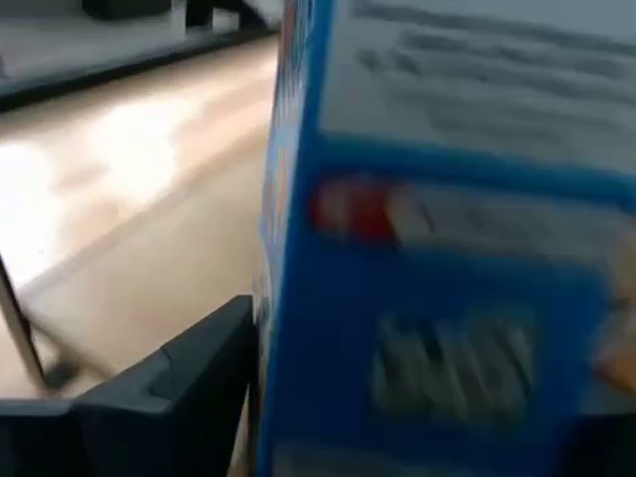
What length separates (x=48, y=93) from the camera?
31.1 centimetres

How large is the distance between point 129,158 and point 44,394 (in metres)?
0.169

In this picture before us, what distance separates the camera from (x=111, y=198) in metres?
0.245

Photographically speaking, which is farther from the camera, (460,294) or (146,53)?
(146,53)

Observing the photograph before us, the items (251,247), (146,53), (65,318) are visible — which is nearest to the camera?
(65,318)

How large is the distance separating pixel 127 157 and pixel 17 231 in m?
0.089

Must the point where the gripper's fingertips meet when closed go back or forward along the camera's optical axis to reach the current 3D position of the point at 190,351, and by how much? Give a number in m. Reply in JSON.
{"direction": "back", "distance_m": 0.039}

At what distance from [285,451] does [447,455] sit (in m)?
0.023

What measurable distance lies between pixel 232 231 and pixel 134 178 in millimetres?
126

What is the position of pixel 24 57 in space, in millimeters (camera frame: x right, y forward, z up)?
(-1593, 2251, 982)

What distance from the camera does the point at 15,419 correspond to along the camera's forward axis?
0.109 ft

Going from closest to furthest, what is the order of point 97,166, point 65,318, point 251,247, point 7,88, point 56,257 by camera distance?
point 65,318 < point 251,247 < point 56,257 < point 97,166 < point 7,88

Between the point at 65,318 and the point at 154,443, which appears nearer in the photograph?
the point at 154,443

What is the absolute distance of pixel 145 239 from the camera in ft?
0.526

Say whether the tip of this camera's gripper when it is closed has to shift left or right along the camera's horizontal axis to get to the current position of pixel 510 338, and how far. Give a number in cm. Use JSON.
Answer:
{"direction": "right", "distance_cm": 1.9}

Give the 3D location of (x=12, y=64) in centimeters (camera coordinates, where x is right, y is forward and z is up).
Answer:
(-159.3, 215.9, 90.9)

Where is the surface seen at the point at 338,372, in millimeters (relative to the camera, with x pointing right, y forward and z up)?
(3, 59, -18)

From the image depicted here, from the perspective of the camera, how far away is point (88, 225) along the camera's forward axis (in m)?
0.224

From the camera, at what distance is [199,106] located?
355mm

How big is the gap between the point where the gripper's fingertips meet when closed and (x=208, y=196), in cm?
10.2

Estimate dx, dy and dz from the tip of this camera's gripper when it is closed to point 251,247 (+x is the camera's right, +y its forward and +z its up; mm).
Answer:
(-32, 59, 17)

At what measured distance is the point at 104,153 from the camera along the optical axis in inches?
10.96

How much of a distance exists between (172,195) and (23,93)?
0.148 meters

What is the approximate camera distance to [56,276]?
0.456ft

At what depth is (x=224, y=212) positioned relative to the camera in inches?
7.14

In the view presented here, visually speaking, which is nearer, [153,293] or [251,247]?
[153,293]

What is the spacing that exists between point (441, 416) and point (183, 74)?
1.335ft
